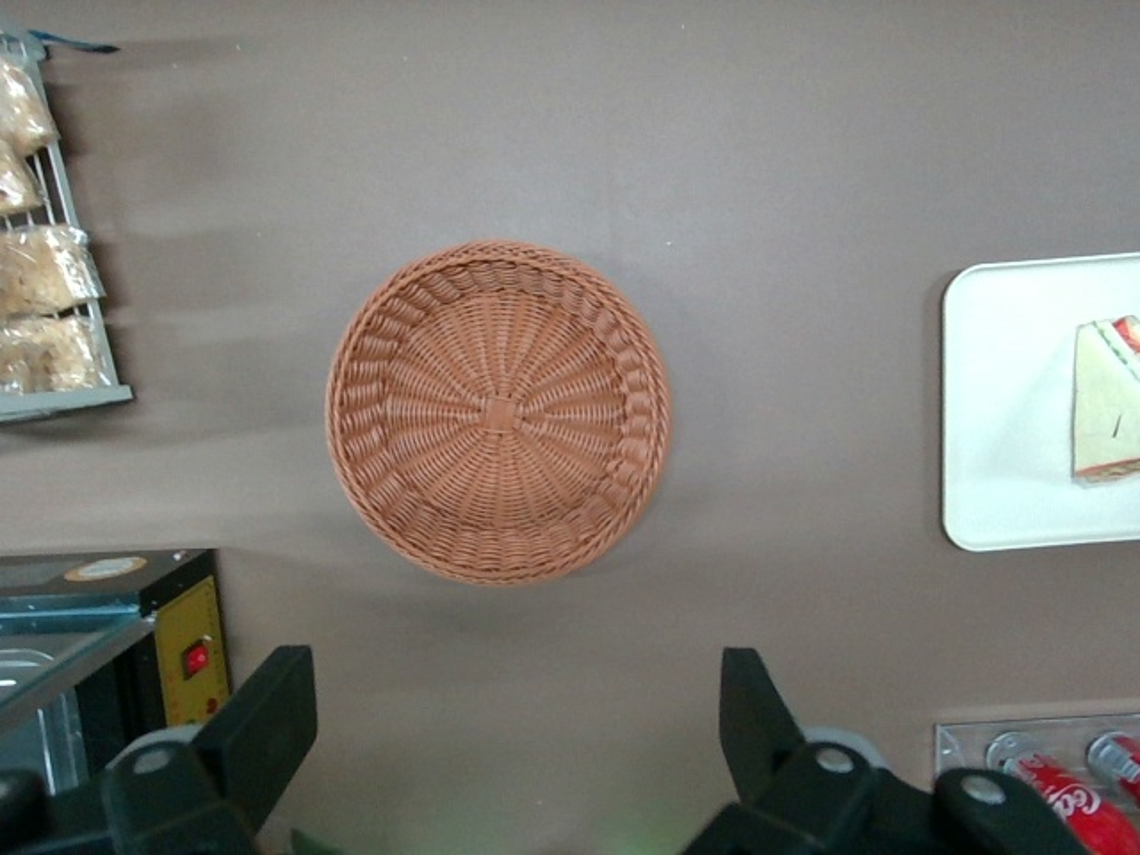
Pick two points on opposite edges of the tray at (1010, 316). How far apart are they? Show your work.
Real size ≈ 26.3 cm
Edge pixels: (1041, 260), (1041, 545)
Apparent size = 545 − 260 = 285 px
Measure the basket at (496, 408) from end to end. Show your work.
Real size ≈ 29.1 cm
Edge pixels: (497, 241), (497, 585)
Apparent size = 585 − 241 = 344 px
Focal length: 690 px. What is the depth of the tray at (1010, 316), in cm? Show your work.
Distance from the camera = focal length × real size ÷ apparent size = 690 × 26.3 ÷ 285 = 63.7 cm
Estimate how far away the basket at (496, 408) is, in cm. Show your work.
Distance from the camera = focal length × real size ÷ apparent size = 690 × 29.1 ÷ 344 = 58.4 cm
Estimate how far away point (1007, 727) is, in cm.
67.6
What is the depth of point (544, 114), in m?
0.602
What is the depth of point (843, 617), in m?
0.663
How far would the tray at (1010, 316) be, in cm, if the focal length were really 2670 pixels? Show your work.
Distance from the camera = focal length × real size ÷ apparent size = 2670 × 26.3 ÷ 285 = 246.4 cm
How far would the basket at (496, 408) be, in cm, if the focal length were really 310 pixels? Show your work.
Distance from the camera = focal length × real size ÷ apparent size = 310 × 29.1 ÷ 344 = 26.2 cm
